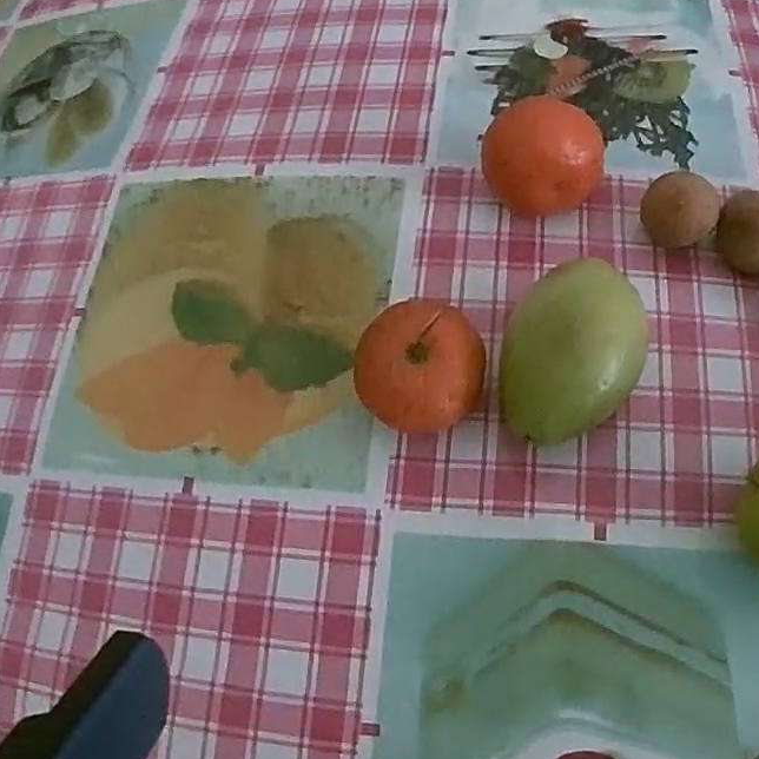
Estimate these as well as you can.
Q: How far from the camera would you say the orange at <545, 151> is?
(1) 20.6 cm
(2) 14.5 cm
A: 1
Q: need width of the green fruit at <578, 327>
(1) 12.1 cm
(2) 5.1 cm
(3) 7.9 cm
A: 2
